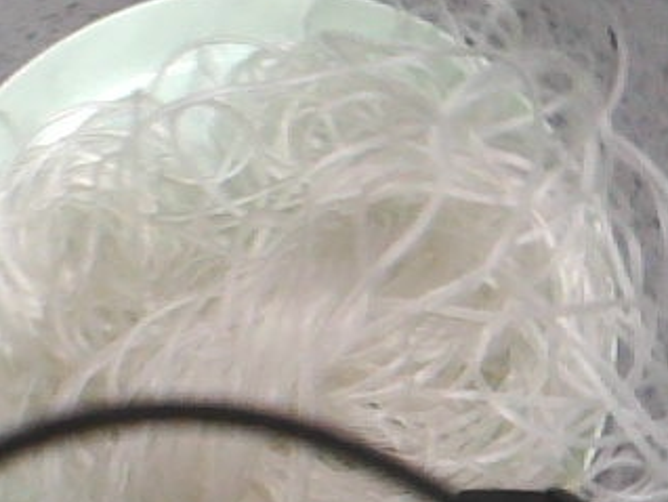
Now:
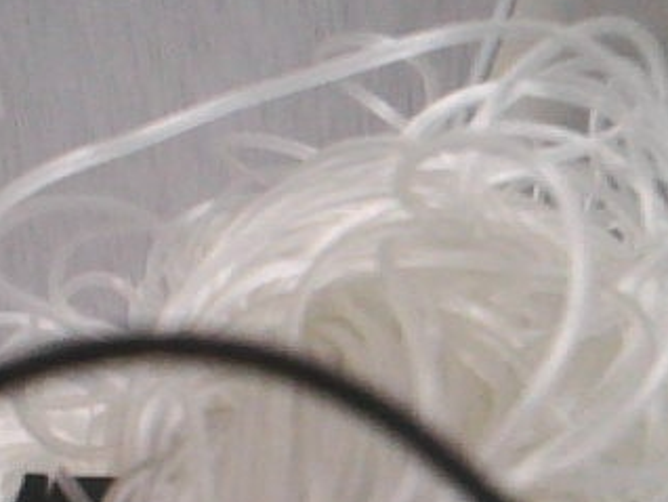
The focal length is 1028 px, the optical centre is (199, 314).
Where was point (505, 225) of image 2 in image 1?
moved
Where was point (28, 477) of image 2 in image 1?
on the gripper
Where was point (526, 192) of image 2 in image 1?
moved
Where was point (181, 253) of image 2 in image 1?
moved
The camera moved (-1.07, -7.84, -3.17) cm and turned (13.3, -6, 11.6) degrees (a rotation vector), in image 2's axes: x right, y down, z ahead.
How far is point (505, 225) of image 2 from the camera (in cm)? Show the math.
Same point in image 1: it moved, so can't triangulate
Depth by eye ~ 12.8 cm
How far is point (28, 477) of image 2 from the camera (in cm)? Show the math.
Same point in image 1: it moves with the camera, so can't triangulate
Depth by eye ~ 11.0 cm
